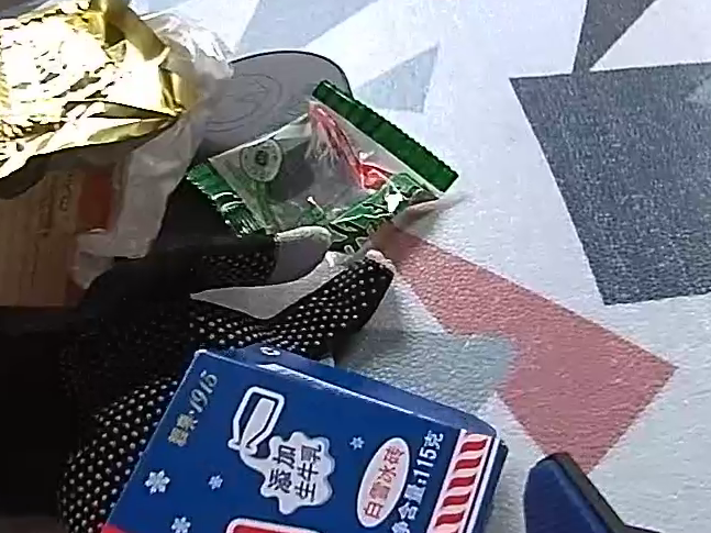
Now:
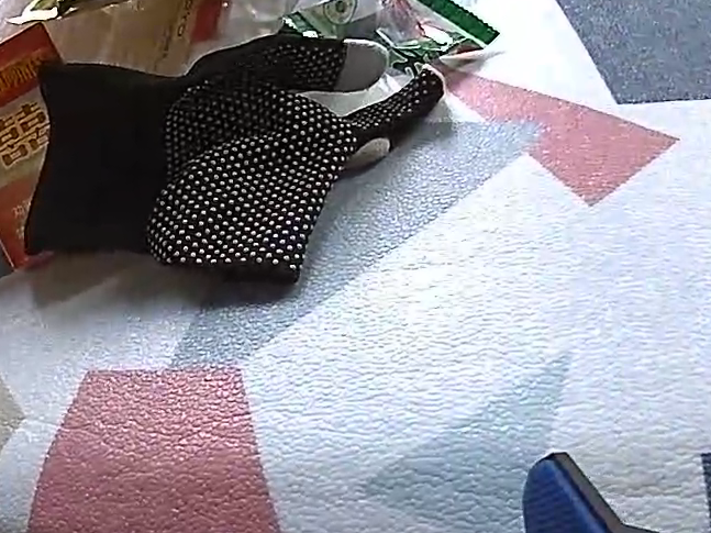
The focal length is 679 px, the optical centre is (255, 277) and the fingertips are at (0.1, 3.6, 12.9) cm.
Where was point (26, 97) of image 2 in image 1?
out of view
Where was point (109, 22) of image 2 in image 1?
out of view
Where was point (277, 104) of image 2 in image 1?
[193, 329]
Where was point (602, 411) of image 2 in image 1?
out of view
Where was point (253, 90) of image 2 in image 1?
[163, 316]
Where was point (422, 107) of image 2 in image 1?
[369, 309]
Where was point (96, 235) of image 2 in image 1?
out of view
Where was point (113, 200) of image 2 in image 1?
[10, 462]
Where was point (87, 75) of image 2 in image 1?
out of view
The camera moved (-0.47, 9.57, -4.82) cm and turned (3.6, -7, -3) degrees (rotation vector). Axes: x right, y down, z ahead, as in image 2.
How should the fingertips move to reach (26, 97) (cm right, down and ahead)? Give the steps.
In image 1: out of view, so can't triangulate
Estimated depth ≈ 25.5 cm
Right of the camera ≈ -9.2 cm
Down from the camera ≈ -7.2 cm
From the fingertips = (right, down, depth) - fingertips = (-9.2, -7.2, 25.5) - (0.1, 3.6, 12.9) = (-9.3, -10.8, 12.6) cm
Between the fingers? no
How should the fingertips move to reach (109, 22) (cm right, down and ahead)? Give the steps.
In image 1: out of view, so can't triangulate
Estimated depth ≈ 25.3 cm
Right of the camera ≈ -5.8 cm
Down from the camera ≈ -10.2 cm
From the fingertips = (right, down, depth) - fingertips = (-5.8, -10.2, 25.3) - (0.1, 3.6, 12.9) = (-5.9, -13.8, 12.4) cm
Between the fingers? no
